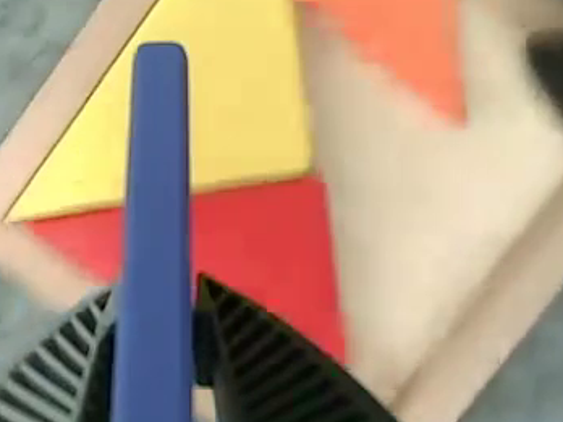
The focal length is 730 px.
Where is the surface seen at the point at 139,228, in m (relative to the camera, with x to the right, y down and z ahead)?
(-0.021, 0.003, 0.106)

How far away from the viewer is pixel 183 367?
0.10m

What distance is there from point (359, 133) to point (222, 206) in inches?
1.75

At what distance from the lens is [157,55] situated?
120 mm

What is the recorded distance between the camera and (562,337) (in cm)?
21.0

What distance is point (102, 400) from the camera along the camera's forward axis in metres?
0.10

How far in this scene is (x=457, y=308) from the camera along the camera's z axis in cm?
21.4

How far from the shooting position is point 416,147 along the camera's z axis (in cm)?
20.9

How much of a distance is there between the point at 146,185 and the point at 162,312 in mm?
21

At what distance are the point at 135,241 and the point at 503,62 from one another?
14.1 centimetres

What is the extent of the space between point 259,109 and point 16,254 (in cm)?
7.5

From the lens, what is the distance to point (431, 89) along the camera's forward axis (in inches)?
8.18

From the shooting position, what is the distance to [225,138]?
0.19 m

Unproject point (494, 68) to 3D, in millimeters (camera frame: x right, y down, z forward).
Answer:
(59, -39, 210)

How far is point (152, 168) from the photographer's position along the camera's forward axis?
4.35 inches

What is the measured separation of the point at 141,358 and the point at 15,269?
10.5 centimetres

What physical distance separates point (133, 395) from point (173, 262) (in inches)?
0.78

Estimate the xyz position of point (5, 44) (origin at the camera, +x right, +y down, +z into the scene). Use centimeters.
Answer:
(-7.3, -4.4, 18.7)
